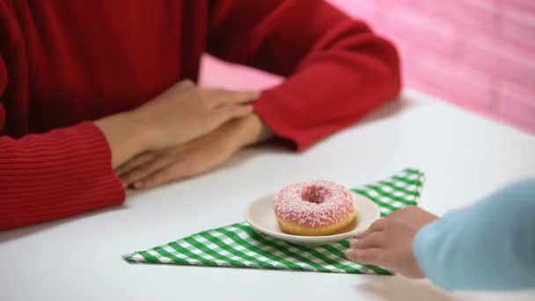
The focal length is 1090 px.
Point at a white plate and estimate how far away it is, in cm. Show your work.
Location: (271, 224)
Opposite edges: (248, 221), (378, 217)
Span in the image = √((378 − 248)² + (221 − 217)²) = 130 px
Real span ≈ 14.4 cm
Depth = focal length × real span ÷ span in the image = 1090 × 14.4 ÷ 130 = 120.7 cm
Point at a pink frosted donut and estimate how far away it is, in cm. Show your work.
Location: (314, 208)
Opposite edges: (274, 209), (354, 207)
Span in the image = √((354 − 274)² + (209 − 207)²) = 80 px
Real span ≈ 8.5 cm
Depth = focal length × real span ÷ span in the image = 1090 × 8.5 ÷ 80 = 115.8 cm
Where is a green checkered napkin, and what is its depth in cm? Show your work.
Location: (282, 251)
Opposite edges: (126, 259), (416, 201)
Span in the image = √((416 − 126)² + (259 − 201)²) = 296 px
Real span ≈ 31.4 cm
Depth = focal length × real span ÷ span in the image = 1090 × 31.4 ÷ 296 = 115.6 cm
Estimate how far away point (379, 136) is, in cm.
149.3
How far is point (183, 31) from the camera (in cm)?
159.2
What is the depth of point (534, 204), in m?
0.883
